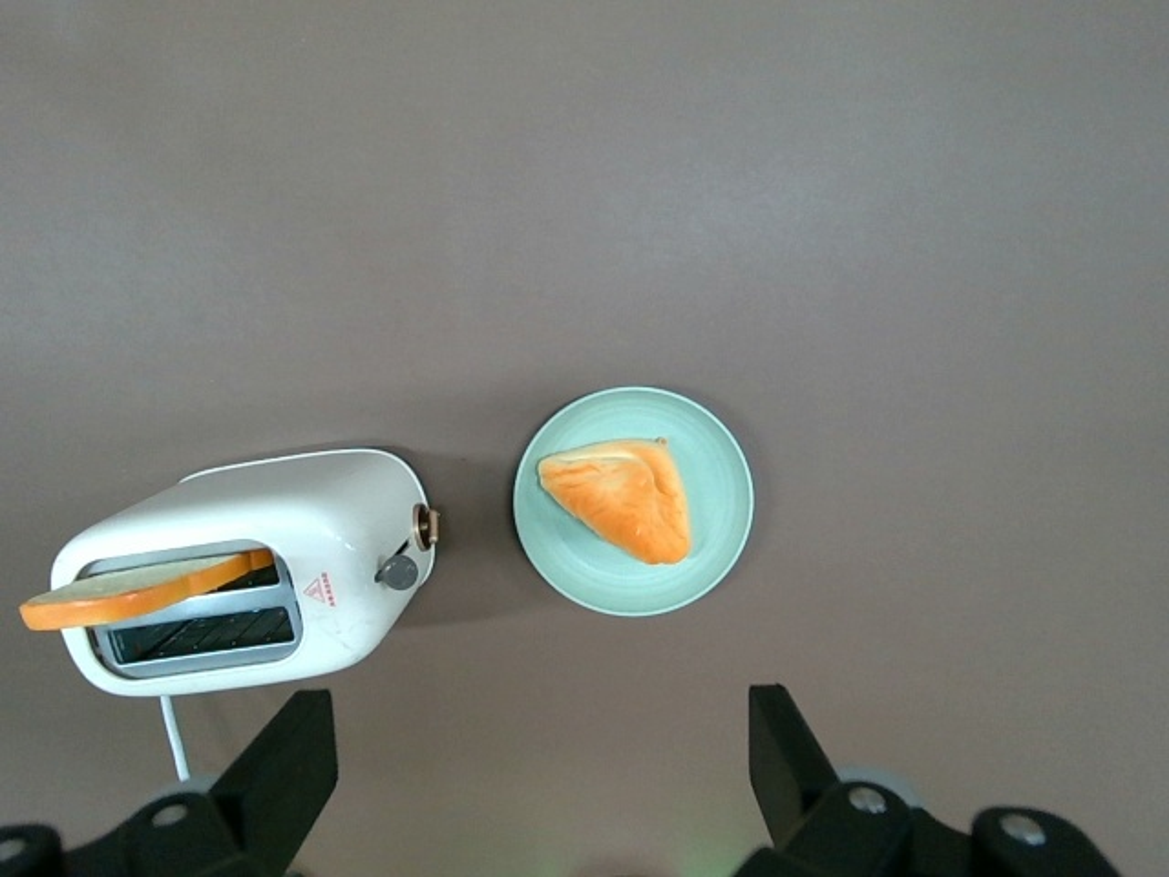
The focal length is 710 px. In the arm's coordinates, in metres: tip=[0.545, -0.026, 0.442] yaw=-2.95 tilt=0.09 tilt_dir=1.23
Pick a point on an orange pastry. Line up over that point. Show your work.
Orange pastry: pixel (623, 488)
Where the gripper would land: (606, 396)
Offset right in the picture ≈ 0.014 m
Offset up in the picture ≈ -0.069 m
Picture right, in the arm's axes = (cos(yaw), sin(yaw)) = (cos(-2.95), sin(-2.95)) = (-0.982, -0.190)
Picture up, in the arm's axes = (-sin(yaw), cos(yaw)) = (0.190, -0.982)
Move = offset right * picture right + offset up * picture up = 0.014 * (-0.982, -0.190) + (-0.069) * (0.190, -0.982) = (-0.027, 0.065) m
Target = tip + move = (0.545, -0.026) + (-0.027, 0.065) = (0.518, 0.039) m
Length of the move = sqrt((-0.027)^2 + 0.065^2) = 0.070 m
Already lined up (within 0.02 m)? 0.070 >= 0.02, so no
